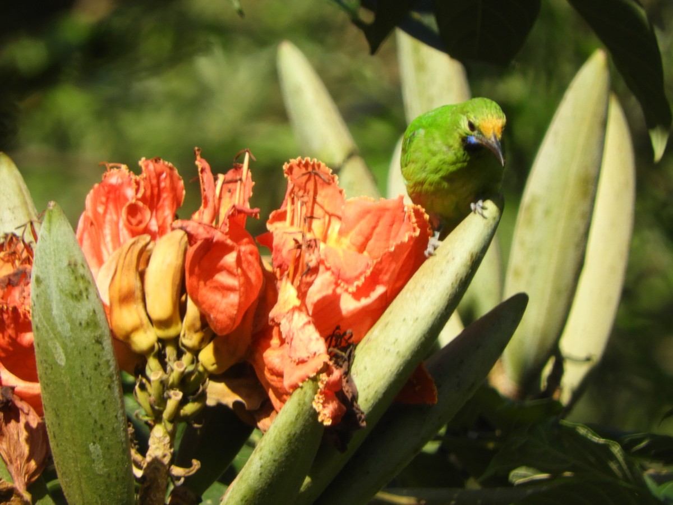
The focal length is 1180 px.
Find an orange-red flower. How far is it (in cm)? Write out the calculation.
Location: (331, 277)
Edges: (279, 408), (357, 198)
Apparent span = √((357 - 279)² + (408 - 198)²) = 224 px
Physical span ≈ 8.4 cm
Distance = focal length · physical span / apparent span = 1180 · 8.4 / 224 = 44.2 cm
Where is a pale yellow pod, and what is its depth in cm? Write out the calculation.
Location: (556, 223)
Edges: (518, 395), (599, 50)
Apparent span = √((599 - 518)² + (395 - 50)²) = 354 px
Physical span ≈ 16.8 cm
Distance = focal length · physical span / apparent span = 1180 · 16.8 / 354 = 56.0 cm
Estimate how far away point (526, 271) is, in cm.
56.2
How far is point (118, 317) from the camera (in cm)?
43.2
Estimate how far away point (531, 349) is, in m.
0.557
